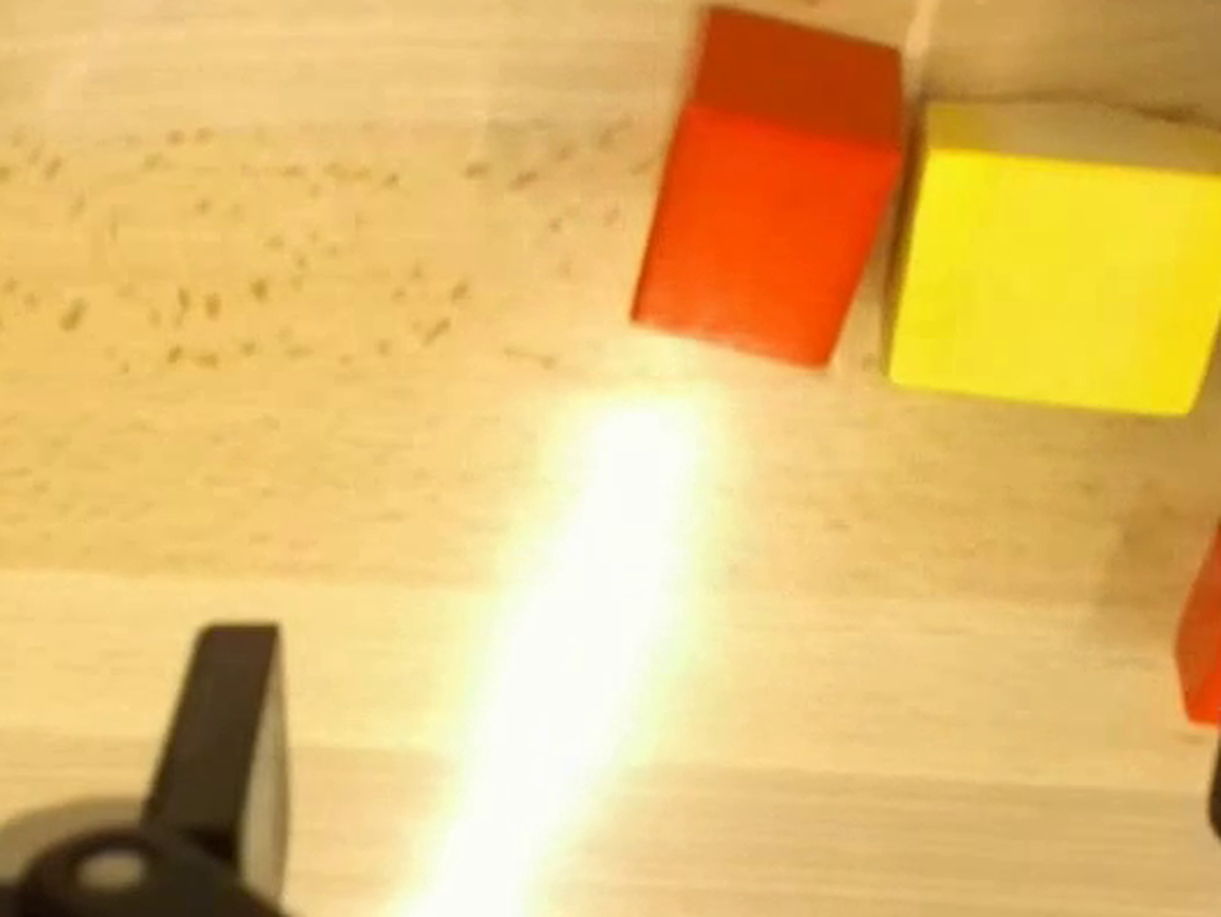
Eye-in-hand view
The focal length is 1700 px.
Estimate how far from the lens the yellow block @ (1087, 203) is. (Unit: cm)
20.5 cm.
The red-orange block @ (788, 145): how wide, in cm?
2.8 cm.
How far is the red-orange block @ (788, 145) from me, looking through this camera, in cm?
20.6 cm.
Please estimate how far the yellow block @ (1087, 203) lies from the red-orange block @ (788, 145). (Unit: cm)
3.7 cm.
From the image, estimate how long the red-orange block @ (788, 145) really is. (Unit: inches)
1.7 in.
